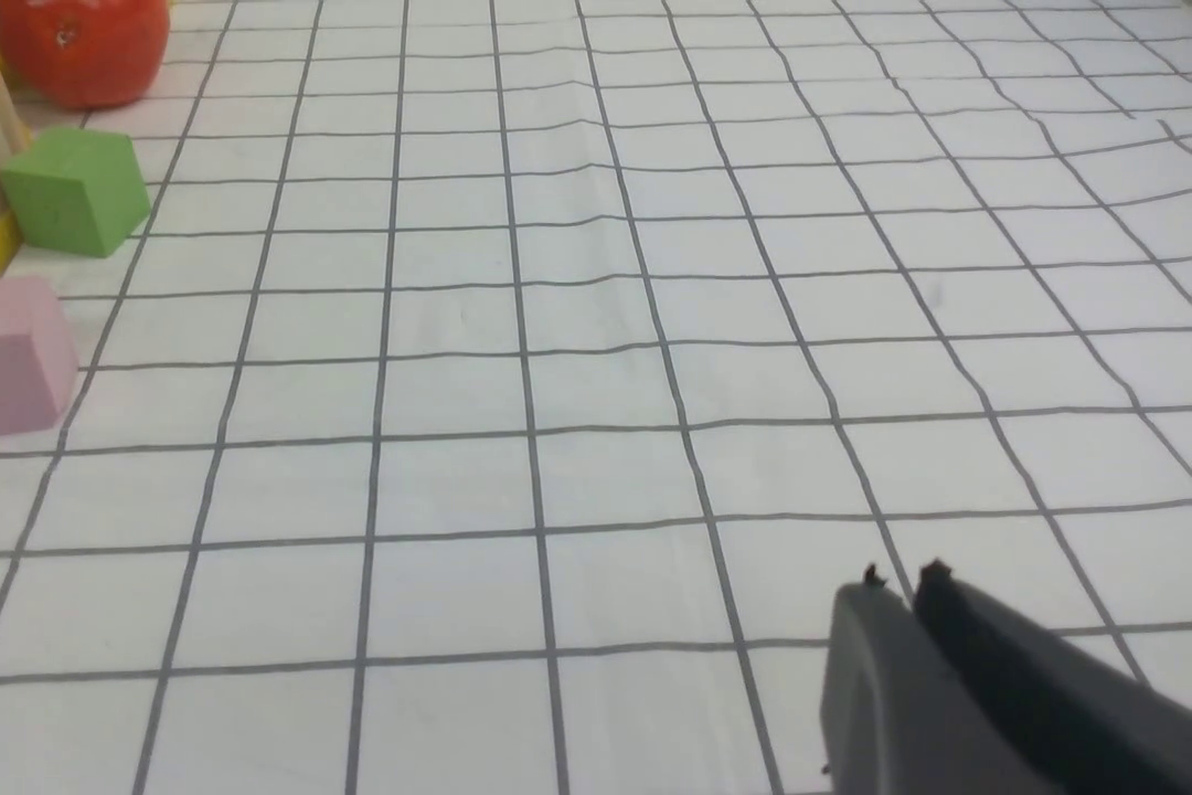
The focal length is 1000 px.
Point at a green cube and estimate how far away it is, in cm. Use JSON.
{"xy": [75, 191], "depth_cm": 36.8}
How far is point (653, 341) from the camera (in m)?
0.34
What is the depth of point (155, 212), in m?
0.41
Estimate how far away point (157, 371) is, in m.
0.34
